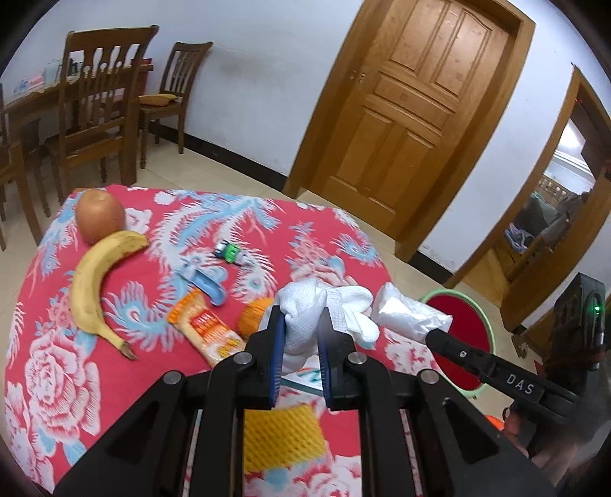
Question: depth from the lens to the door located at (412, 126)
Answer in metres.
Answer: 1.218m

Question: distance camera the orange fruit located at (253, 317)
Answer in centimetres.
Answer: 22.4cm

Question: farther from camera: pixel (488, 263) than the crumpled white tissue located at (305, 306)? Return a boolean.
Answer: True

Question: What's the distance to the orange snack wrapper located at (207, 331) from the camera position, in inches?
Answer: 7.7in

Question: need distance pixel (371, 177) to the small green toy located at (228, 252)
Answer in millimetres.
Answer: 1448mm

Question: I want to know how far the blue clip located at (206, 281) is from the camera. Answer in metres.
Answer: 0.248m

